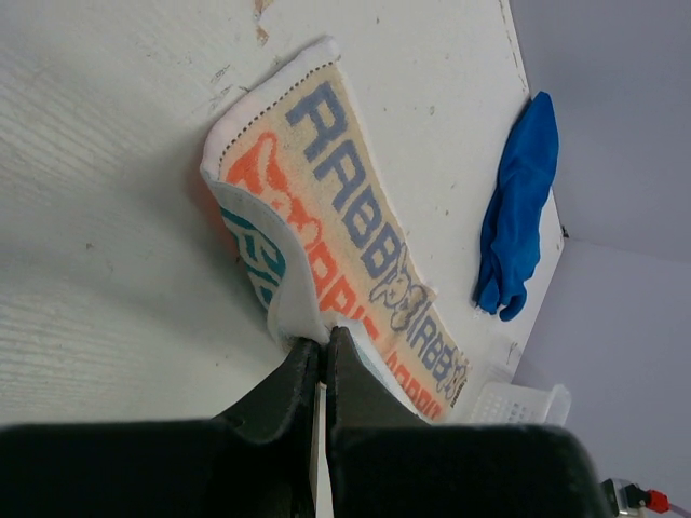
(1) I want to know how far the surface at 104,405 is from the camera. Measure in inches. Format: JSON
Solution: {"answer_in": 7.8}
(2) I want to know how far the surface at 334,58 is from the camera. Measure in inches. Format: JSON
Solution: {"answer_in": 10.1}
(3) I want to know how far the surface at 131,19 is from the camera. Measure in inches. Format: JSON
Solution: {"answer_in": 6.6}
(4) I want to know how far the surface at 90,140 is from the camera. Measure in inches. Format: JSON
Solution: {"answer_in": 6.6}
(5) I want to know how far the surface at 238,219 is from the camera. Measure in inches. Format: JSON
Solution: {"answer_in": 7.5}
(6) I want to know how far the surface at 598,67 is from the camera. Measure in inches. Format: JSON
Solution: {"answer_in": 19.2}
